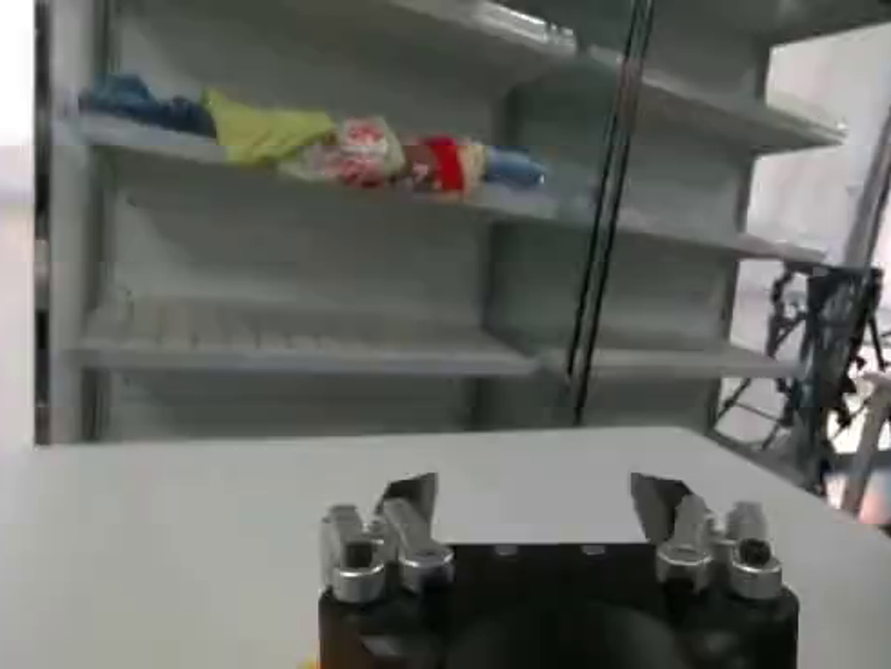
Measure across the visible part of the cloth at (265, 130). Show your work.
Real size ≈ 9.5 cm
Edge pixels: (259, 162), (270, 110)
Size in the image = √((270 - 259)² + (162 - 110)²) = 53 px
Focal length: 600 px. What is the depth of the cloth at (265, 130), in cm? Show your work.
Distance from the camera = focal length · real size / size in the image = 600 · 9.5 / 53 = 107.5 cm
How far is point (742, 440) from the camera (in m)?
2.153
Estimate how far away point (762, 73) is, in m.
1.923
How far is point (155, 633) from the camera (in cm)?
32.9
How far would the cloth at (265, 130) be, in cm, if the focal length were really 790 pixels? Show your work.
Distance from the camera = focal length · real size / size in the image = 790 · 9.5 / 53 = 141.6 cm
